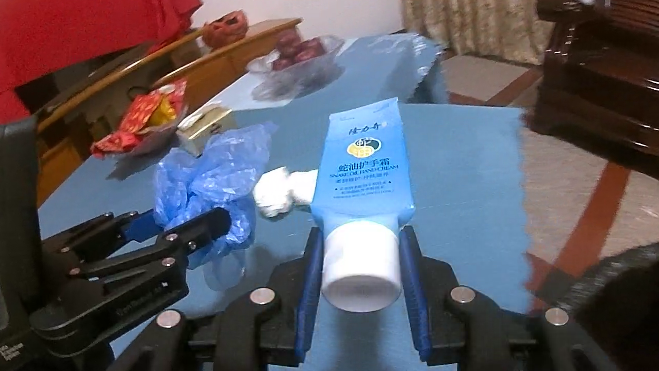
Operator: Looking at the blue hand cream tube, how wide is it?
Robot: 4.3 cm
